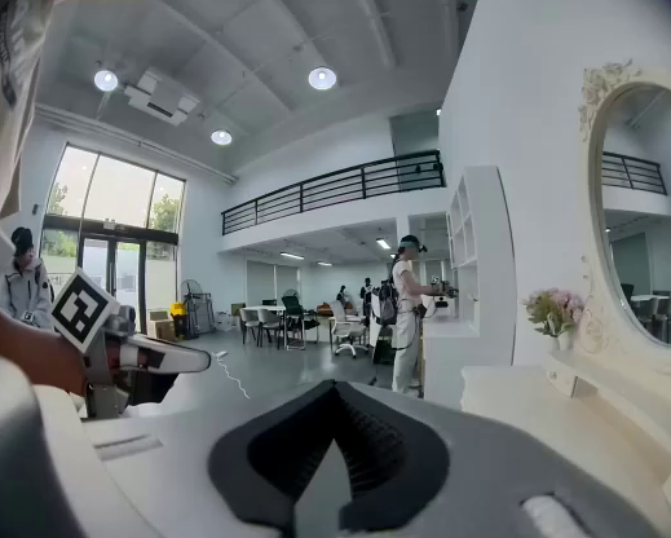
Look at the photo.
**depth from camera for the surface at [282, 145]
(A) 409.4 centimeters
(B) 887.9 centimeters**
A

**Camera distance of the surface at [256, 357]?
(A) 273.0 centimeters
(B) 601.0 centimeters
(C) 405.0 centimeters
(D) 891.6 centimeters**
A

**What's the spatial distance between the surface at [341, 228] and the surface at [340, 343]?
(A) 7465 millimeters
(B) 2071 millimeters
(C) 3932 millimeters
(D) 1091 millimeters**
B

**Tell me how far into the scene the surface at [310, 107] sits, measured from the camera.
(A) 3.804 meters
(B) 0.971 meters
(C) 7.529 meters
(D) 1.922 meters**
A

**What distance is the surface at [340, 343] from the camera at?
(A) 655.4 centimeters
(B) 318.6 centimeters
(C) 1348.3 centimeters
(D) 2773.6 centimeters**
B

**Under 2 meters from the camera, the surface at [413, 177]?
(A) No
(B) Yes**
A

